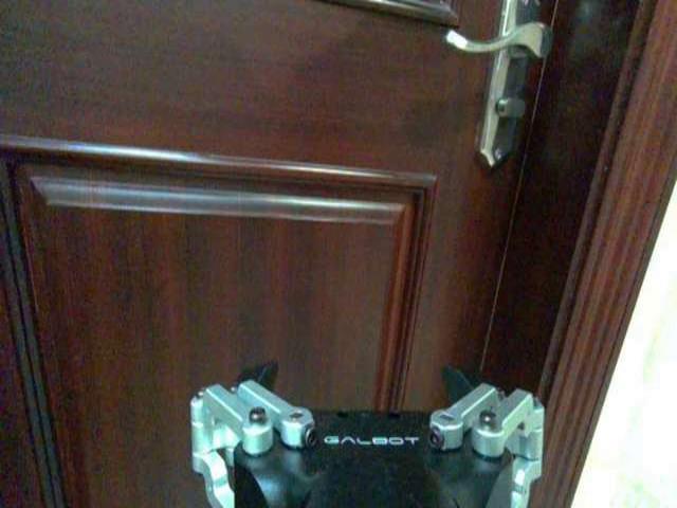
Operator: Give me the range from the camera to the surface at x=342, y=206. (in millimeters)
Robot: About 387 millimeters from the camera.
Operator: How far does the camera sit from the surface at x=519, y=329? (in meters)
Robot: Approximately 0.427 meters.
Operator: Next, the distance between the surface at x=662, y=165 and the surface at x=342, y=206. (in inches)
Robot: About 12.3 inches.
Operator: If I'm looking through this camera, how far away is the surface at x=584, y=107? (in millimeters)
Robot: 346 millimeters, roughly.
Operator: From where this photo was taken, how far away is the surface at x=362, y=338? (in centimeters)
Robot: 43.9 centimeters, roughly.
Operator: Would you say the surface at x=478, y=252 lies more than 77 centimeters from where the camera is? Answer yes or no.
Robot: No
